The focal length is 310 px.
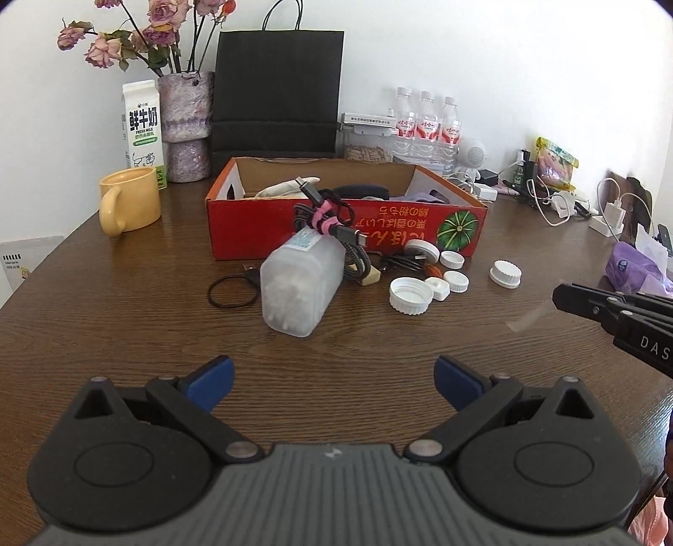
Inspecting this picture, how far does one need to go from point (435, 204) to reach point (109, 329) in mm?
359

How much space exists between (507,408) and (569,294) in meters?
0.151

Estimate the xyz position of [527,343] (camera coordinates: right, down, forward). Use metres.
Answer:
(0.183, 0.059, 0.254)

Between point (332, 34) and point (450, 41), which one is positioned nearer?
point (332, 34)

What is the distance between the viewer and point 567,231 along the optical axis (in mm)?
572

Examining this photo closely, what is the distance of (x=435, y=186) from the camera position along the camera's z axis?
47.7 centimetres

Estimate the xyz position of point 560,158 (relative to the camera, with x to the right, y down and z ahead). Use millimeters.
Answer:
(718, -390, 752)

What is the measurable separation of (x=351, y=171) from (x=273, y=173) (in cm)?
13.6

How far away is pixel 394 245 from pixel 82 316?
0.349 metres

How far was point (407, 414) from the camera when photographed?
19.0 centimetres

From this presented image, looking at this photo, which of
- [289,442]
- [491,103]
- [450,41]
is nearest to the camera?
[289,442]

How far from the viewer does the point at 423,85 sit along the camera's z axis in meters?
0.646

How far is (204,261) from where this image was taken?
33.2 centimetres

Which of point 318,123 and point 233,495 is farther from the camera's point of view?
point 318,123

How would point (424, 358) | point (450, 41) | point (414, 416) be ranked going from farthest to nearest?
point (450, 41), point (424, 358), point (414, 416)

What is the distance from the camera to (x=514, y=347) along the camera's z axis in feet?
0.819

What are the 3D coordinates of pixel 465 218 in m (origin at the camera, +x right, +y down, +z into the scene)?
(0.160, -0.077, 0.355)

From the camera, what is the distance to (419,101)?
65.2cm

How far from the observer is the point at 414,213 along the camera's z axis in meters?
0.339

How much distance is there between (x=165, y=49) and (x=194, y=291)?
516 millimetres

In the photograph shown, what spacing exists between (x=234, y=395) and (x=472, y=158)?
0.762m

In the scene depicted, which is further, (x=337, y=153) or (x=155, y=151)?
(x=337, y=153)

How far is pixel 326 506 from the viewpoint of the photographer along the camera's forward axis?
43 mm
